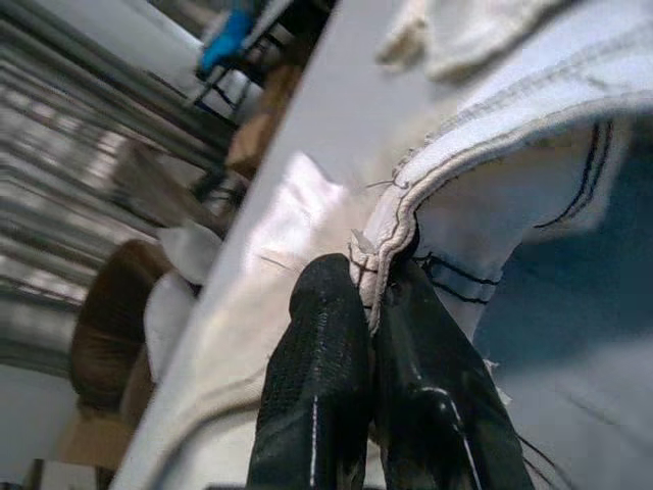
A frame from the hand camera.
The depth of pixel (x=623, y=359) is 0.14m.
From the viewpoint of this photo, pixel (x=617, y=388) is 0.14m away.
Of pixel (x=398, y=450) and pixel (x=613, y=352), the one farther from the camera is pixel (x=613, y=352).
Pixel (x=494, y=148) and pixel (x=580, y=417) sit about 0.11m from each other.
Looking through the camera, pixel (x=580, y=417) is about 0.14m away.
Seen from the camera, pixel (x=278, y=361) lies at a depth of 0.07m.
The estimated depth of pixel (x=494, y=148) from the camera is 0.08m.
